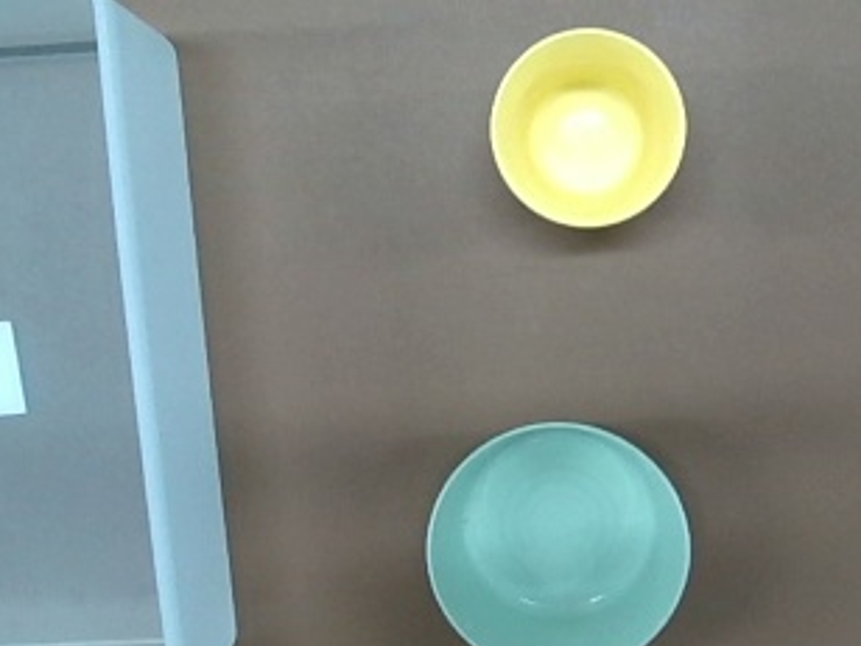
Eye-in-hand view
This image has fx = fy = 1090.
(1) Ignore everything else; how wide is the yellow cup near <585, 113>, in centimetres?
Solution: That'd be about 8.6 cm.
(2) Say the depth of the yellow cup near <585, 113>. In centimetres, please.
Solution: That's 49.6 cm.
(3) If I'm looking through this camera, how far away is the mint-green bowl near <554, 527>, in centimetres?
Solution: About 53.9 cm.
